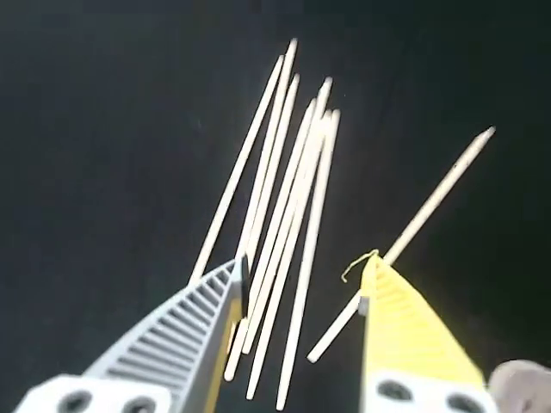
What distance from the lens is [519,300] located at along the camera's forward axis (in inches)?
9.23

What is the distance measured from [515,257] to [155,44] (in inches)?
11.08

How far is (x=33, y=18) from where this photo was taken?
300mm

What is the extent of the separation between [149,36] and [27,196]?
14.2 centimetres

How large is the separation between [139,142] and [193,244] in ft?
0.27

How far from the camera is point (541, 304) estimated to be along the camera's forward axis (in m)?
0.23

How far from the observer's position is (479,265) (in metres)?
0.24

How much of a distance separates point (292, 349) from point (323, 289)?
0.04 meters

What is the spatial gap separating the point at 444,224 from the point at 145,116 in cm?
21.2

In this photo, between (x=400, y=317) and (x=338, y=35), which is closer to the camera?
(x=400, y=317)

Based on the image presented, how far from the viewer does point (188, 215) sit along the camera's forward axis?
0.843ft

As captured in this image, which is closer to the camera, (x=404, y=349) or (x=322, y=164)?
(x=404, y=349)

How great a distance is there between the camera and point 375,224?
249 mm

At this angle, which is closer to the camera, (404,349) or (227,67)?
(404,349)

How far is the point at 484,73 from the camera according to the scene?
0.883 ft

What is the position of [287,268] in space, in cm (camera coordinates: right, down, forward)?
(1.3, 4.2, 24.5)

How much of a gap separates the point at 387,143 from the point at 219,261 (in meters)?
0.14

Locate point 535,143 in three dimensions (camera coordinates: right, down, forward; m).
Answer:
(0.176, -0.038, 0.256)

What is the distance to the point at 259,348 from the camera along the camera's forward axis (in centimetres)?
23.7

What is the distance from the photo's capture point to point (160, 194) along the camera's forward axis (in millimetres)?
261

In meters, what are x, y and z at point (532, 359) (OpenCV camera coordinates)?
(0.155, 0.092, 0.228)
